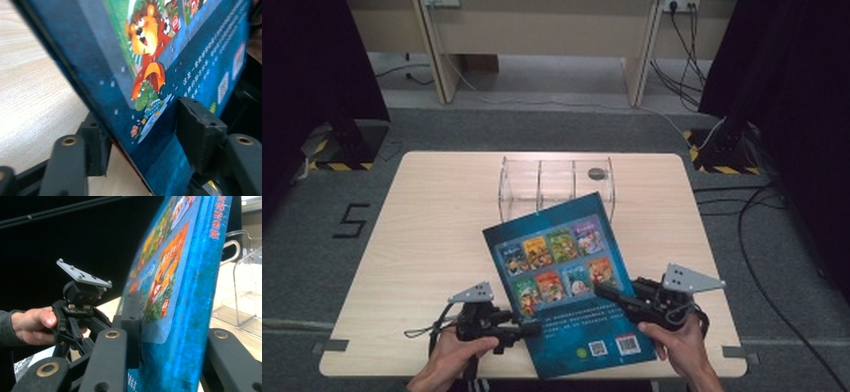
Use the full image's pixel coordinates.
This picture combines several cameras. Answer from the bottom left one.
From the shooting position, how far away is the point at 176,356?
6.0 centimetres

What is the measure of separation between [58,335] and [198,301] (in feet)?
0.664

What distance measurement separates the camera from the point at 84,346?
217 millimetres

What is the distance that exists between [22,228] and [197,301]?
1.063m

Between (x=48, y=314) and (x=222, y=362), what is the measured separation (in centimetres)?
24.1

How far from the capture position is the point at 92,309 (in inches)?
11.89

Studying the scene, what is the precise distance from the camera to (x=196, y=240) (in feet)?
0.237

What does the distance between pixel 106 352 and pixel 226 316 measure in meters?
0.351

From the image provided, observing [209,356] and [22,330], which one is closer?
[209,356]

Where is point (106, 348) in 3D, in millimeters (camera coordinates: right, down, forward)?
(-8, 19, 63)

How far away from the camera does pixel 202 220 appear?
0.246 ft

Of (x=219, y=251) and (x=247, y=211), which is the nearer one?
(x=219, y=251)

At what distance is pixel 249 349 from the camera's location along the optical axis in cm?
26.3

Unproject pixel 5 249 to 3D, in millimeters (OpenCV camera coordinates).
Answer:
(-610, -217, 887)

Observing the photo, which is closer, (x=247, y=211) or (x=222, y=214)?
(x=222, y=214)

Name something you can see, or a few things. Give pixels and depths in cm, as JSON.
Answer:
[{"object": "book", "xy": [178, 277], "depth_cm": 7.6}]

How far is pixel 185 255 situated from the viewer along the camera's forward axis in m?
0.078

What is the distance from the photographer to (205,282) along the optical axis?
66 mm
